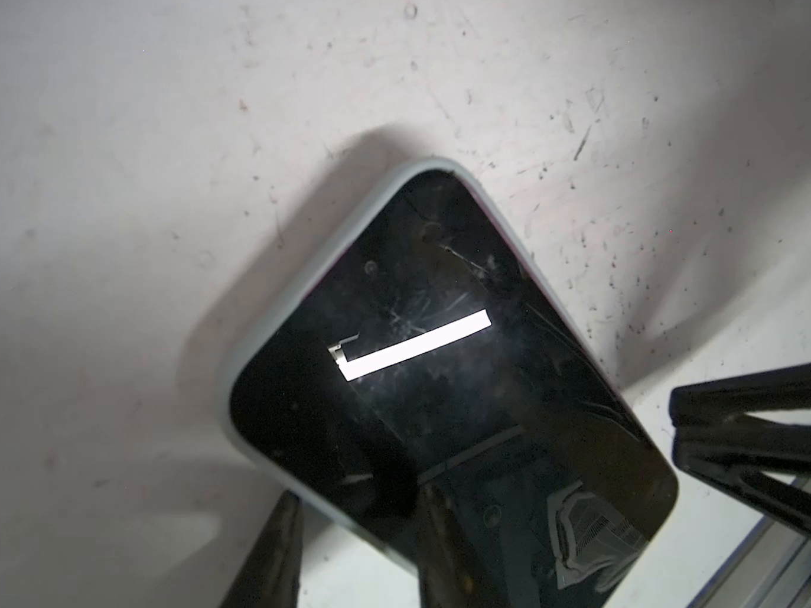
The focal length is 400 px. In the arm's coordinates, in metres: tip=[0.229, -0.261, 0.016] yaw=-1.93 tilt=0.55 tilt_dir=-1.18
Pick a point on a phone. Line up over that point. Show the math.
Phone: pixel (413, 371)
Spot straight below the gripper: (354, 508)
Offset right in the image: about 0.013 m
Offset up in the image: about 0.031 m
Image right, in the arm's axes = (cos(yaw), sin(yaw)) = (cos(-1.93), sin(-1.93)) = (-0.352, -0.936)
Image up, in the arm's axes = (-sin(yaw), cos(yaw)) = (0.936, -0.352)
Move = offset right * image right + offset up * image up = 0.013 * (-0.352, -0.936) + 0.031 * (0.936, -0.352) = (0.024, -0.023) m
Goal = tip + move = (0.229, -0.261) + (0.024, -0.023) = (0.253, -0.284) m
Distance to move = sqrt(0.024^2 + (-0.023)^2) = 0.033 m
Lined up to begin with (within 0.02 m)? 0.033 >= 0.02, so no
